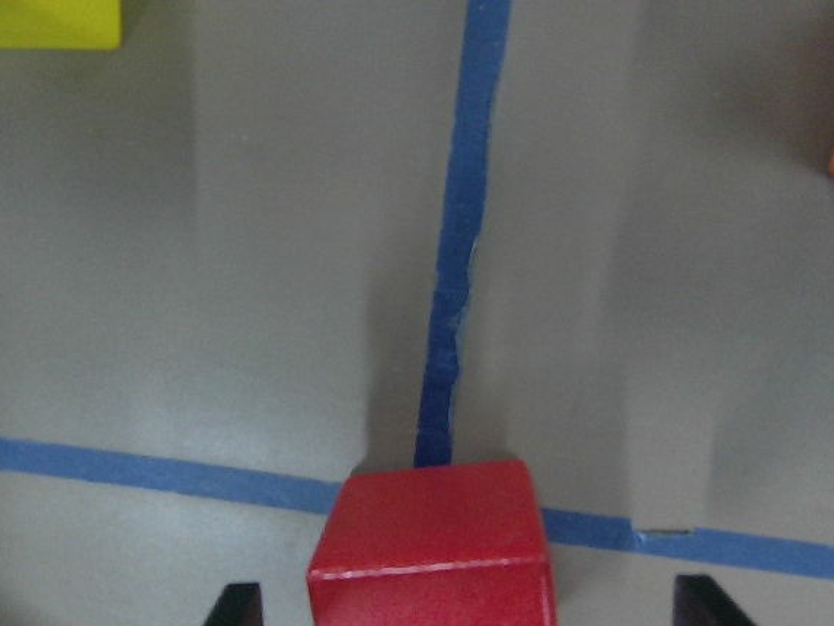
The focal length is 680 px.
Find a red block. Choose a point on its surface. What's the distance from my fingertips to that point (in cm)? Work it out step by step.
Where the fingertips would meet: at (463, 593), depth ≈ 16.0 cm
Red block: at (431, 578), depth ≈ 13.4 cm
Ahead = object depth − fingertip depth = 13.4 − 16.0 = -2.6 cm
Right of the fingertips ≈ -0.8 cm
Down from the fingertips ≈ -1.2 cm
Total distance = √(ahead² + right² + down²) = √((-2.6)² + (-0.8)² + (-1.2)²) = 3.0 cm
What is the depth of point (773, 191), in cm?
15.9
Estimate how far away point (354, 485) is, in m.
0.175
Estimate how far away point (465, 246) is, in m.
0.168
